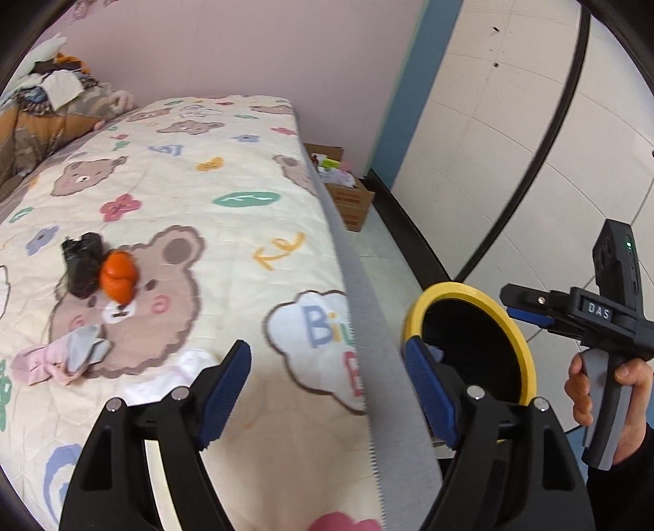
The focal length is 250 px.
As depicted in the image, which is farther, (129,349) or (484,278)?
(484,278)

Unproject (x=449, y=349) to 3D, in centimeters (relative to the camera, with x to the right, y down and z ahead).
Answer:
(25.8, 15.1, 46.9)

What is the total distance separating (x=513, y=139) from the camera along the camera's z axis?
61.4 centimetres

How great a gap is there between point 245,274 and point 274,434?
168mm

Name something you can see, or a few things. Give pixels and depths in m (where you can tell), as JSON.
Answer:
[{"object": "cream bear-print bed cover", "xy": [229, 229], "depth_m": 0.308}, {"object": "scrunched black wrapper", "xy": [83, 264]}, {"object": "crumpled orange scrap", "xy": [117, 277], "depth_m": 0.195}]

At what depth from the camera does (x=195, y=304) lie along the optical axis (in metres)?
0.225

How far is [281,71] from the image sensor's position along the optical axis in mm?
1099

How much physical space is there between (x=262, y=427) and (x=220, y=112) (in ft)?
3.609

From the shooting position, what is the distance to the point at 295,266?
0.957 ft

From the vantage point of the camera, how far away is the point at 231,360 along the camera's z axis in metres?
0.094

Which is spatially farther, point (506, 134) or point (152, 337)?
point (506, 134)

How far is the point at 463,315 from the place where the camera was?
0.418 m

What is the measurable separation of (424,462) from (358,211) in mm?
1262

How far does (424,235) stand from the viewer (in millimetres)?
1185

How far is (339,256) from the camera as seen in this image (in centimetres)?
36.6

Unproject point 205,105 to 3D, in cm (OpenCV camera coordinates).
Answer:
(-59.2, -84.0, 89.9)

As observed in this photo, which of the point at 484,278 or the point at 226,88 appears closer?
the point at 484,278

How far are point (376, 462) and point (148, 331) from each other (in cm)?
24.6
